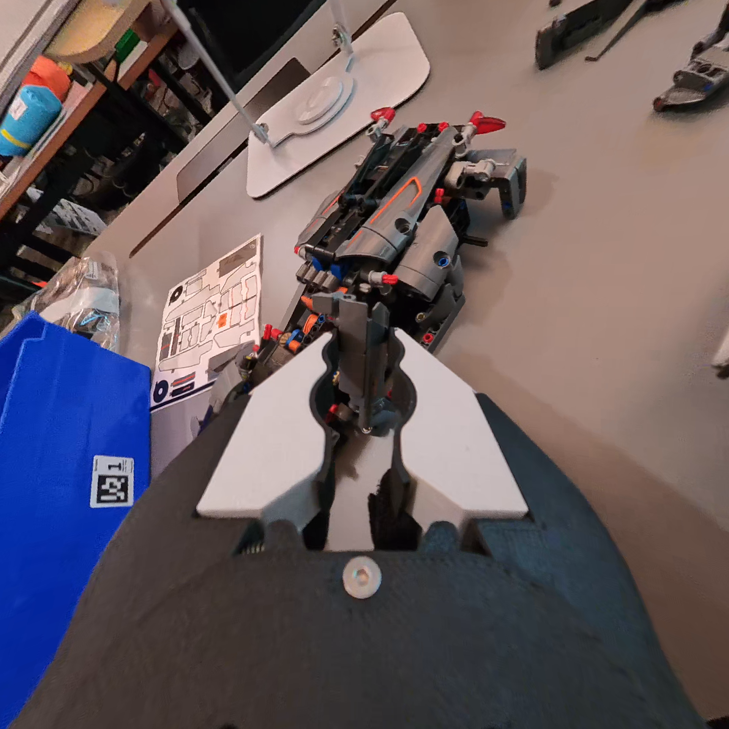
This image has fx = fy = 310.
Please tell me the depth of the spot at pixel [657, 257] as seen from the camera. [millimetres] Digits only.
150
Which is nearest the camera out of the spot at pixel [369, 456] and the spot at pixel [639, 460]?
spot at pixel [639, 460]
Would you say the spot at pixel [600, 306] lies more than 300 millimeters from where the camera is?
No
